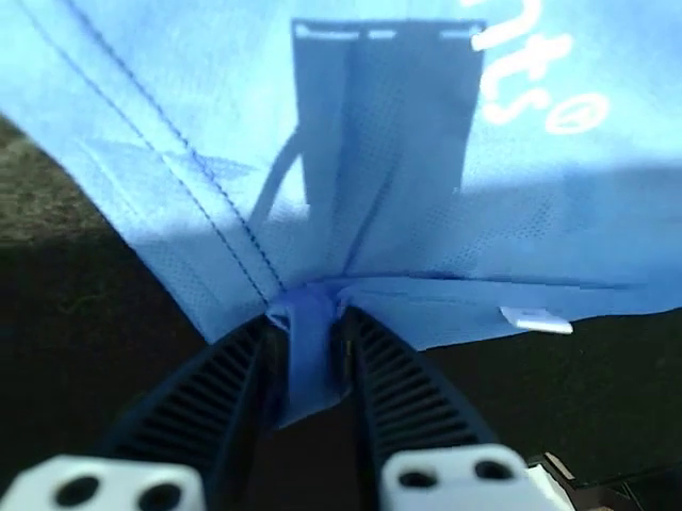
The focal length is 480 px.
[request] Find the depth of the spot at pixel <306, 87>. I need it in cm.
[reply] 10.9 cm
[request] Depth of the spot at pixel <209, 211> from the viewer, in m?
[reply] 0.115 m
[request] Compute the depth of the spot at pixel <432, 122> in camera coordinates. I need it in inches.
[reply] 4.6 in
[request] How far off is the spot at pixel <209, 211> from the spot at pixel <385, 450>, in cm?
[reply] 6.6 cm
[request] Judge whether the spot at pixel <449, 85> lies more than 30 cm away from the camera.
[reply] No
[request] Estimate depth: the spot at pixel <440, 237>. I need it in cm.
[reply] 12.9 cm
